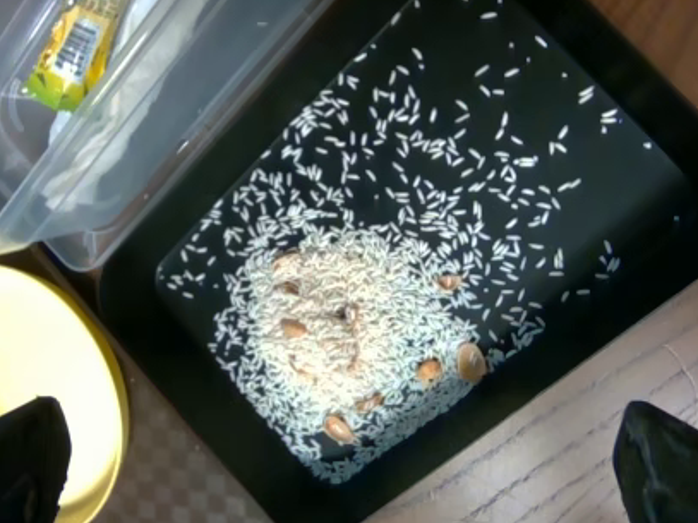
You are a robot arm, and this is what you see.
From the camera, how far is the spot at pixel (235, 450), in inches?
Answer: 12.6 in.
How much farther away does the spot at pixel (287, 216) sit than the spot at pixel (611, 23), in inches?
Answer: 2.1 in.
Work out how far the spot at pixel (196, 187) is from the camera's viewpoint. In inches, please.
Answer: 12.2 in.
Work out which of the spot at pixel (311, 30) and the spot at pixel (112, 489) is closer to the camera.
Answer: The spot at pixel (311, 30).
